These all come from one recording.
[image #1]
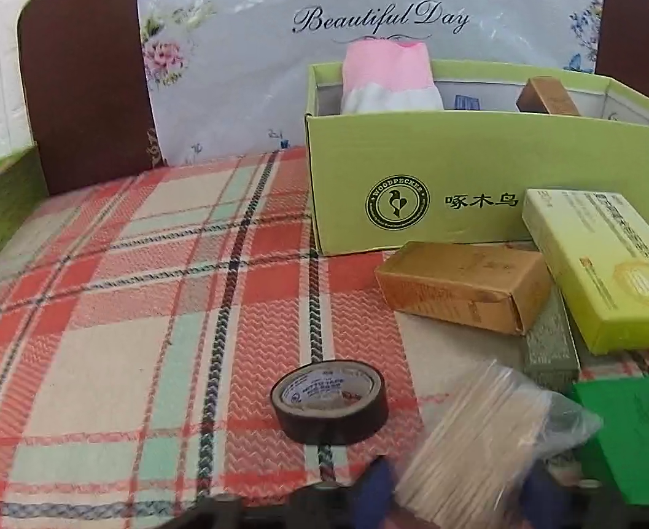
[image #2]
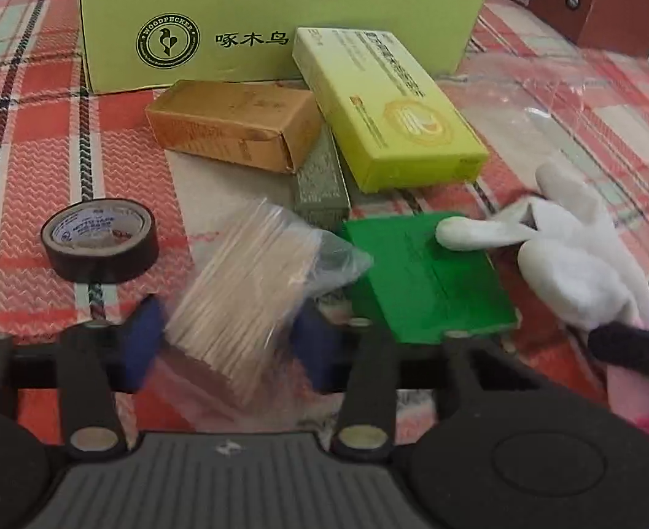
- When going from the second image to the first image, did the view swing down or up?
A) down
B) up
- B)
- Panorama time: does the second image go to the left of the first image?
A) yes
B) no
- B)
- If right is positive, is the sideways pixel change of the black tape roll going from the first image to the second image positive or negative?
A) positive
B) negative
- B)
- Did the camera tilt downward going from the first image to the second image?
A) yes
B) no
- A)
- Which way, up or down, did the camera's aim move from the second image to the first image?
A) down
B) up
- B)
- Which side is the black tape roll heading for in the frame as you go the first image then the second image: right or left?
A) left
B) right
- A)
